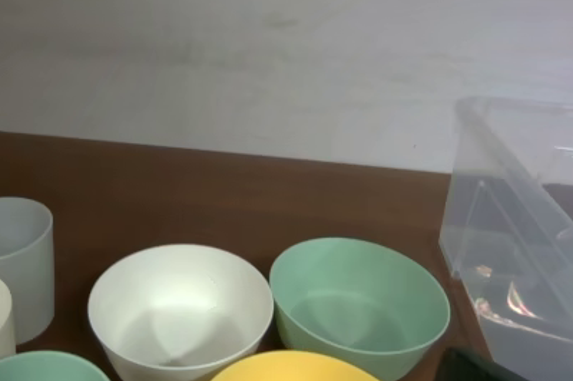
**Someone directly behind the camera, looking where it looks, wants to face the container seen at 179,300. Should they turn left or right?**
left

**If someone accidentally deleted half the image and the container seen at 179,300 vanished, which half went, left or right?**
left

